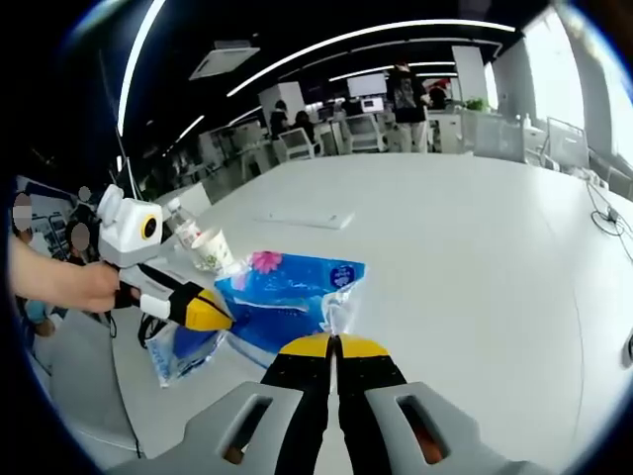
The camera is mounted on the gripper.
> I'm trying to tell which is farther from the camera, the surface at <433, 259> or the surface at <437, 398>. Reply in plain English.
Looking at the surface at <433, 259> and the surface at <437, 398>, the one further back is the surface at <433, 259>.
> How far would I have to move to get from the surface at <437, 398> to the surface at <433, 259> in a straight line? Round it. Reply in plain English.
In the real scene, the surface at <437, 398> and the surface at <433, 259> are separated by 0.3 metres, point to point.
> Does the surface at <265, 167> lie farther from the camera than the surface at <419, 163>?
Yes
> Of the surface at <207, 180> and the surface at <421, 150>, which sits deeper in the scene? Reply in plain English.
From the camera's viewpoint, the farther of the surface at <207, 180> and the surface at <421, 150> is the surface at <207, 180>.
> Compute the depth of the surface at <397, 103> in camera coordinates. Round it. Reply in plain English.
The camera is separated from the surface at <397, 103> by 2.0 metres.
